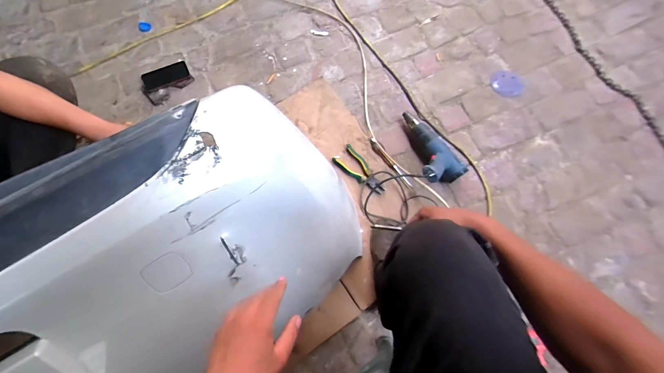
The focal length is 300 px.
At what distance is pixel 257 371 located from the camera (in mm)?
374

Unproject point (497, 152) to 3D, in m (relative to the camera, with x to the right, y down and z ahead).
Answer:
(0.594, -0.124, 1.080)

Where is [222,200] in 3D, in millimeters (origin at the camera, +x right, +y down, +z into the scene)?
(-184, 24, 506)

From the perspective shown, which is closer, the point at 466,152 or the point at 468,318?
the point at 468,318

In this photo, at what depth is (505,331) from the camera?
340 millimetres

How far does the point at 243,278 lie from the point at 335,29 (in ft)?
3.186

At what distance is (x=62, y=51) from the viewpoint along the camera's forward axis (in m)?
1.074

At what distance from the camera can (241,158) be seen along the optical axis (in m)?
0.515

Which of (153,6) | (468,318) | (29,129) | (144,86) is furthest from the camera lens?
(153,6)

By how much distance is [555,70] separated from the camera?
49.57 inches

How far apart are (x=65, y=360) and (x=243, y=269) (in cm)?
27.9

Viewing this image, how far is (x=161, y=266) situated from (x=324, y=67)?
875mm

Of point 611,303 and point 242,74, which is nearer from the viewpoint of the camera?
point 611,303

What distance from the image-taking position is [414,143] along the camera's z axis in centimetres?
101.9

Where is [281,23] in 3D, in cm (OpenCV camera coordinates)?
(-19.2, -61.6, 113.8)

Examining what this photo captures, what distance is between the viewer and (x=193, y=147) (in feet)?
1.562

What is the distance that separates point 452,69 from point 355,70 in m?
0.373

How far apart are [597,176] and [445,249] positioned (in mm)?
1096

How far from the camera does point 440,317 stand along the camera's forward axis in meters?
0.331

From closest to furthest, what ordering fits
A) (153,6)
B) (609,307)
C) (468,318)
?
(468,318)
(609,307)
(153,6)

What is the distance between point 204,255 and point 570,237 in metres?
1.097

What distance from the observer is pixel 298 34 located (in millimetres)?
1127
